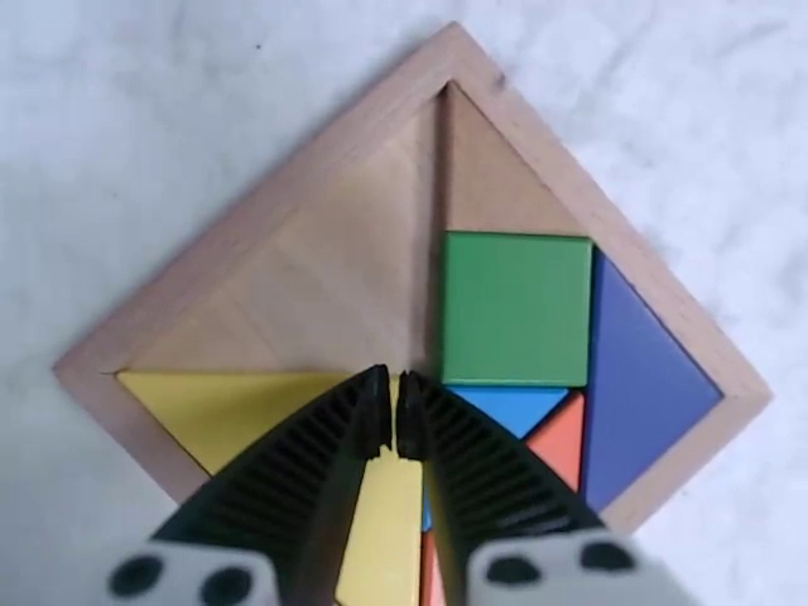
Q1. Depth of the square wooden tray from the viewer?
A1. 13.2 cm

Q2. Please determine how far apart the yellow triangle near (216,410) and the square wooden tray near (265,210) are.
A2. 4.8 cm

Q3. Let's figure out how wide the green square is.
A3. 3.5 cm

